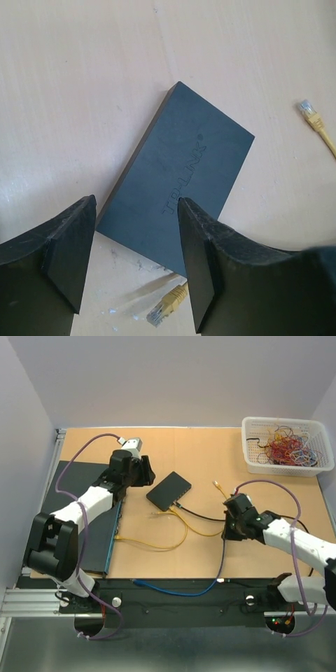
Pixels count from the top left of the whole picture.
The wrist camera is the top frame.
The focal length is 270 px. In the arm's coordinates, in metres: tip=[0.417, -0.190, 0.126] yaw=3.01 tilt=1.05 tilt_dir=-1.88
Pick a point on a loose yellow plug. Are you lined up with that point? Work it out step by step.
Loose yellow plug: pixel (166, 308)
Going straight down, the gripper lands at: (110, 204)
Error right in the image ≈ 0.049 m
Error up in the image ≈ -0.086 m
Image right, in the arm's axes = (cos(yaw), sin(yaw)) = (cos(3.01), sin(3.01)) = (-0.991, 0.131)
Image up, in the arm's axes = (-sin(yaw), cos(yaw)) = (-0.131, -0.991)
Move = error right × image right + error up × image up = 0.049 × (-0.991, 0.131) + (-0.086) × (-0.131, -0.991) = (-0.037, 0.092) m
Target = tip + move = (0.417, -0.190) + (-0.037, 0.092) = (0.380, -0.098) m
Length of the move = √((-0.037)² + 0.092²) = 0.099 m
Lined up (within 0.02 m)? 0.099 ≥ 0.02, so no
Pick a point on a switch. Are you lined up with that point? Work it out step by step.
Switch: pixel (180, 175)
Going straight down, the gripper lands at: (110, 204)
Error right in the image ≈ 0.064 m
Error up in the image ≈ 0.027 m
Image right, in the arm's axes = (cos(yaw), sin(yaw)) = (cos(3.01), sin(3.01)) = (-0.991, 0.131)
Image up, in the arm's axes = (-sin(yaw), cos(yaw)) = (-0.131, -0.991)
Move = error right × image right + error up × image up = 0.064 × (-0.991, 0.131) + 0.027 × (-0.131, -0.991) = (-0.067, -0.018) m
Target = tip + move = (0.417, -0.190) + (-0.067, -0.018) = (0.350, -0.208) m
Length of the move = √((-0.067)² + (-0.018)²) = 0.069 m
Lined up (within 0.02 m)? 0.069 ≥ 0.02, so no
